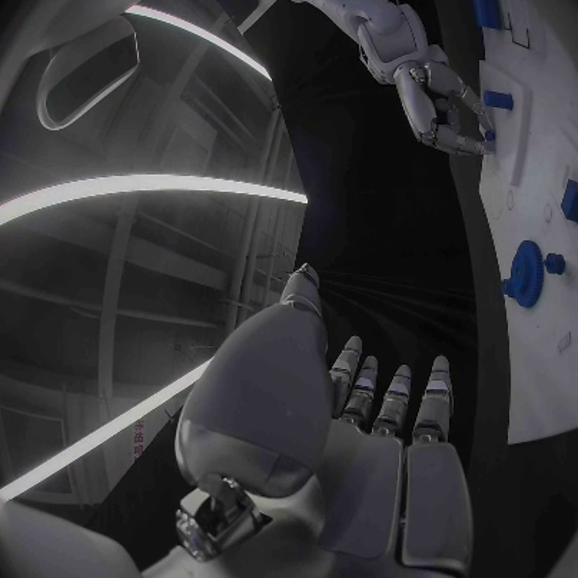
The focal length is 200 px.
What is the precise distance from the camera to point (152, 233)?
69.66 inches

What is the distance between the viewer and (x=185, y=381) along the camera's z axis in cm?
132.3

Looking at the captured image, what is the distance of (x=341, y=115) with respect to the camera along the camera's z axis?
43.66 inches

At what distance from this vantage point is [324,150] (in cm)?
141.2

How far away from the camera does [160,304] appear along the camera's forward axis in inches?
73.65

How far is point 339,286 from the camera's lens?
4.206 ft

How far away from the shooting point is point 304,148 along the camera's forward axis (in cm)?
149.6

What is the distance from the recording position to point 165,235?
187.2cm

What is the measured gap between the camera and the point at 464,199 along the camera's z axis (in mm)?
333
